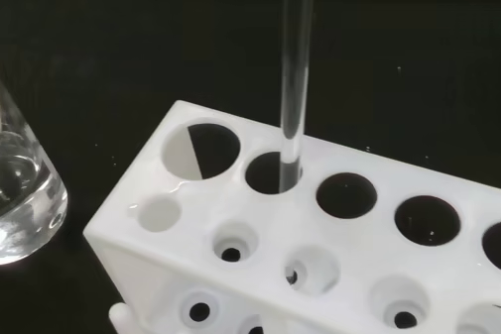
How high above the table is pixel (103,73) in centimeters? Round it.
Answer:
About 0 cm
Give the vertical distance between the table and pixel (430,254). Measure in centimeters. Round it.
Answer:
About 9 cm
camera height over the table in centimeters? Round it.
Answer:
About 27 cm
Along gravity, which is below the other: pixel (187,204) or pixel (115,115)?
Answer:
Pixel (115,115)
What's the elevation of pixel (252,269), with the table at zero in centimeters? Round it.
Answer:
About 9 cm
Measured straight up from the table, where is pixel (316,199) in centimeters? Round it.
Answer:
About 8 cm
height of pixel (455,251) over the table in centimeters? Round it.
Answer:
About 9 cm
